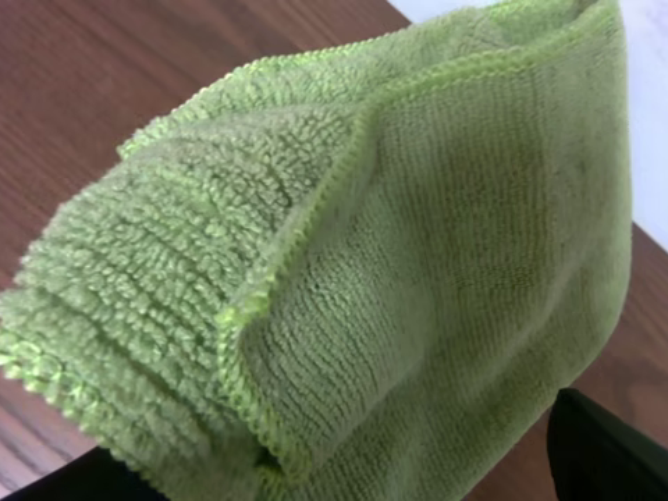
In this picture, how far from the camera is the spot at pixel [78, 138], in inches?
About 9.6in

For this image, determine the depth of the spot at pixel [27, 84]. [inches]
About 9.7in

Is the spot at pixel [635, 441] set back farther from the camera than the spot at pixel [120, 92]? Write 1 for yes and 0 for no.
0

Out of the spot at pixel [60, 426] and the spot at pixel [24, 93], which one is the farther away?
The spot at pixel [24, 93]

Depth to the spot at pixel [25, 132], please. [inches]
About 9.4in

